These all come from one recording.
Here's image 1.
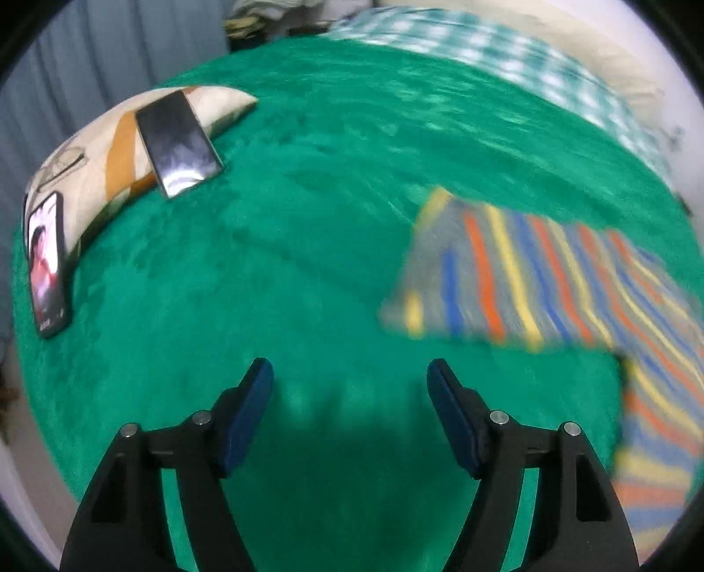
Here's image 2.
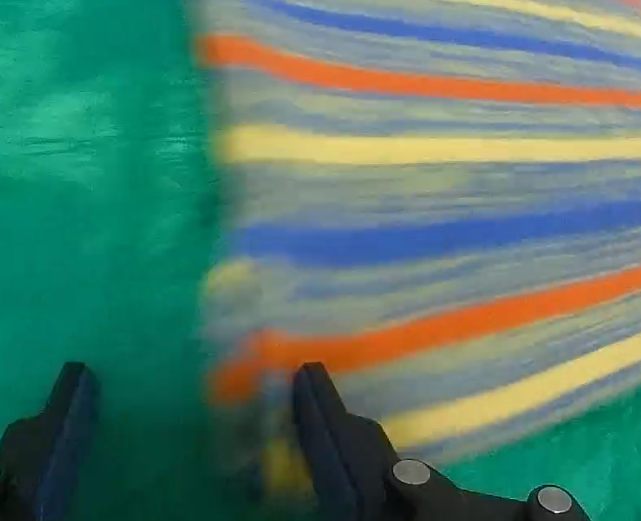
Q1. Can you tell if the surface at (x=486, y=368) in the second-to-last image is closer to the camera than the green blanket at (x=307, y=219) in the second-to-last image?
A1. Yes

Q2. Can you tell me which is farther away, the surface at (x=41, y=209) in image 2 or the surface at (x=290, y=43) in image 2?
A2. The surface at (x=290, y=43) in image 2

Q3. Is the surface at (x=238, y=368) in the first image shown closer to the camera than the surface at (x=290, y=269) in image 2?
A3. No

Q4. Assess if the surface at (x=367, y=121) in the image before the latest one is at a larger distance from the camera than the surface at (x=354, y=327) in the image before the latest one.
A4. Yes

